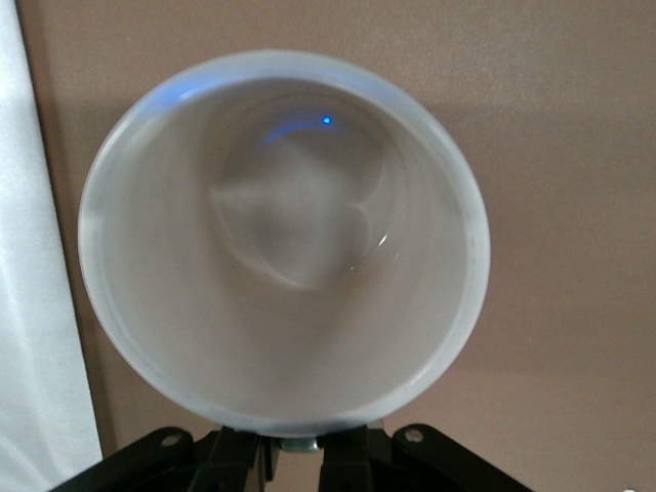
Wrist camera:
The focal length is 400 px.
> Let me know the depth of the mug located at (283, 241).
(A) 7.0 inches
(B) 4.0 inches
A
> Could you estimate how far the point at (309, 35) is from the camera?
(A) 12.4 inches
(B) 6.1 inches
B
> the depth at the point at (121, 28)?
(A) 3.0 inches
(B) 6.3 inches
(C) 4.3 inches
B
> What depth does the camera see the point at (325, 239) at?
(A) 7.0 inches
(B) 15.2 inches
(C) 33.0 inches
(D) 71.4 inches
A
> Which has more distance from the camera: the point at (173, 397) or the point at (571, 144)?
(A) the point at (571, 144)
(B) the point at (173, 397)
A
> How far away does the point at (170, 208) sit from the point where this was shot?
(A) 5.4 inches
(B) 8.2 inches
A
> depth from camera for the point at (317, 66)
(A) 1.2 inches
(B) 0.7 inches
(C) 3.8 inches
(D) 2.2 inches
C
